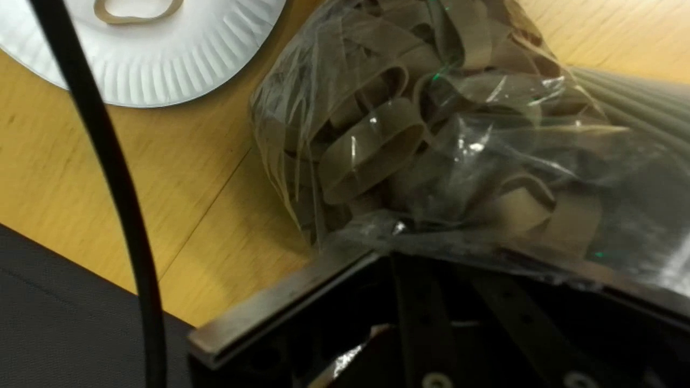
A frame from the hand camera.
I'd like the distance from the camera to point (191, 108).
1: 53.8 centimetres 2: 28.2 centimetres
2: 28.2 centimetres
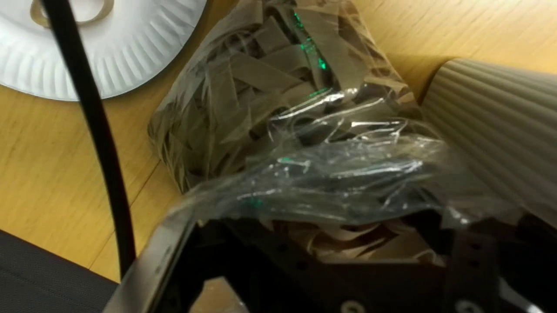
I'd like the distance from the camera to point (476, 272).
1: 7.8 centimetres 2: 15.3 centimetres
1: 7.8 centimetres
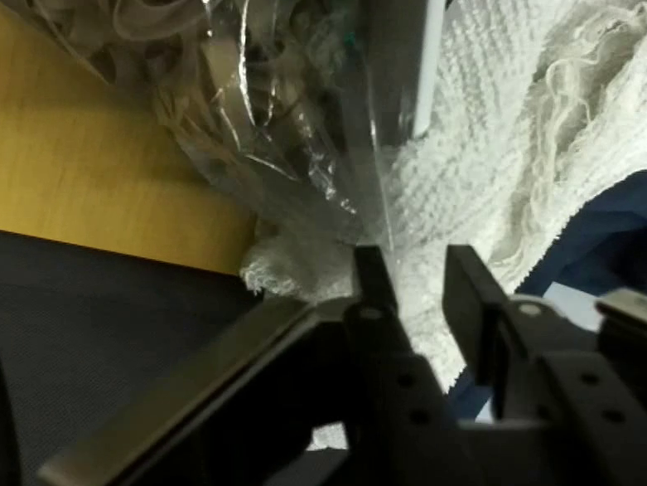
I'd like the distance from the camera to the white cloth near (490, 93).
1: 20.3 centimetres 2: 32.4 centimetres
1: 20.3 centimetres
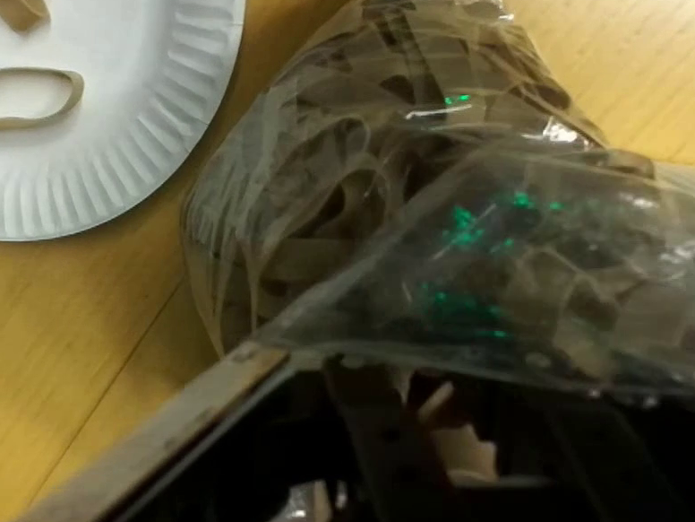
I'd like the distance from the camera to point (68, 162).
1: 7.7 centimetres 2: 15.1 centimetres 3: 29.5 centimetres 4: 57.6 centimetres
3: 29.5 centimetres
